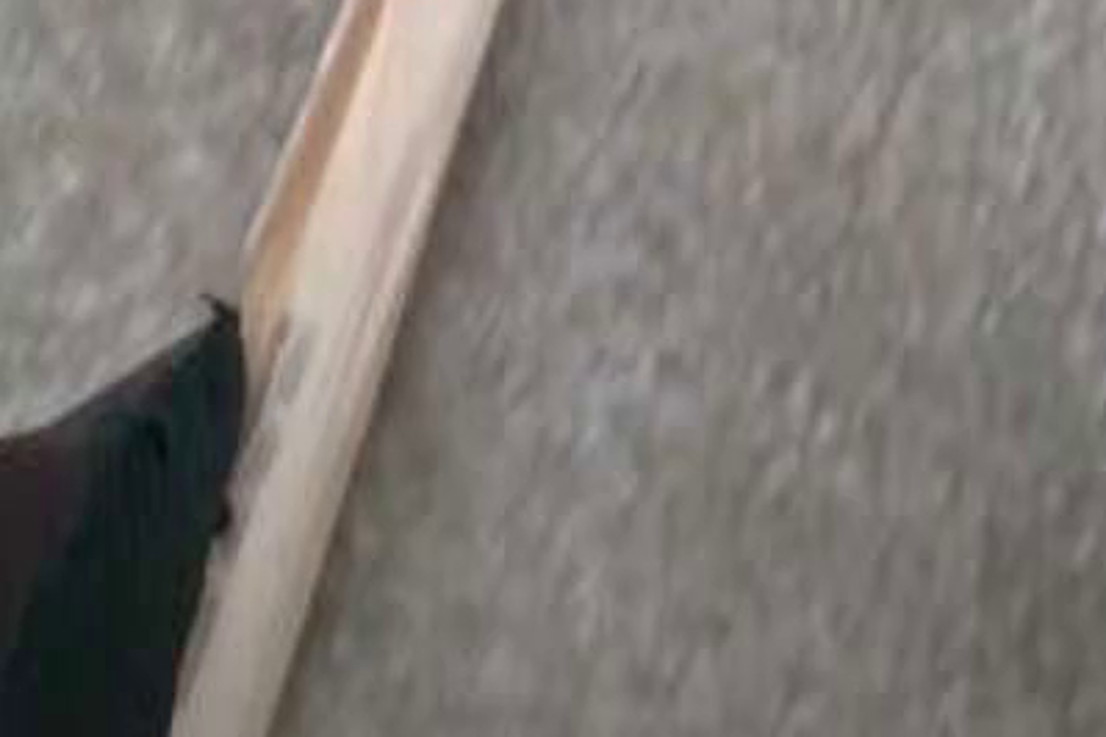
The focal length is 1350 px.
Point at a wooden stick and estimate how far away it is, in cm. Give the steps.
Location: (336, 242)
Edge pixels: (246, 339), (377, 381)
Apparent size = √((377 - 246)² + (381 - 339)²) = 138 px
Actual size ≈ 1.3 cm
Distance = focal length × actual size / apparent size = 1350 × 1.3 / 138 = 12.7 cm
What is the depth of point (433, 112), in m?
0.134
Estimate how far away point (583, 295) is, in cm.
13.7
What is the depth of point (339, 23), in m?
0.140
